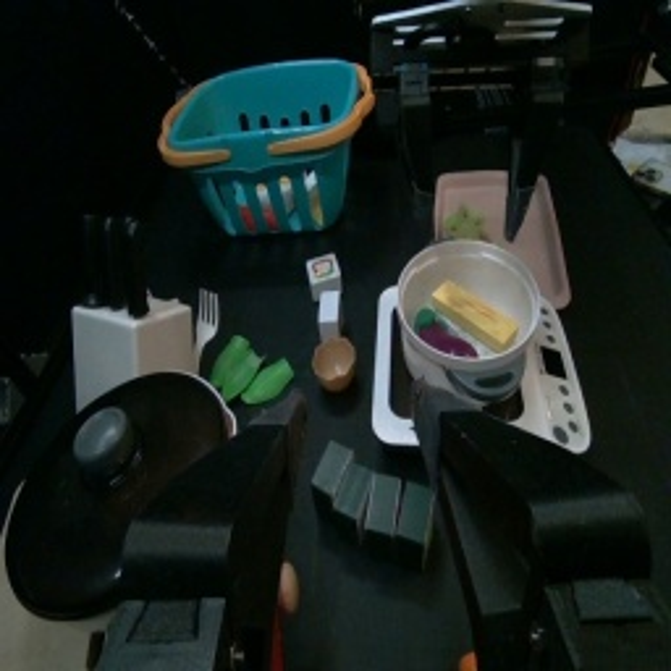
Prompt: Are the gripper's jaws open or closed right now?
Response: The gripper is open, with a clear gap between its jaws.

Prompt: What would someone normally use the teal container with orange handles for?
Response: Carrying shopping or other items

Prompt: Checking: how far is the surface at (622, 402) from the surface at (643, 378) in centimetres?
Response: 3.5 centimetres

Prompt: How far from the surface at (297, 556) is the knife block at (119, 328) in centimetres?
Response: 21.6 centimetres

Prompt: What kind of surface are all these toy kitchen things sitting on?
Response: They are sitting on a black tabletop.

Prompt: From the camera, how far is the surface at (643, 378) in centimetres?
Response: 40.5 centimetres

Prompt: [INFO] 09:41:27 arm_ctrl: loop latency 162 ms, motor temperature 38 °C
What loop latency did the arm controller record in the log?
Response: The log recorded a loop latency of 162 ms.

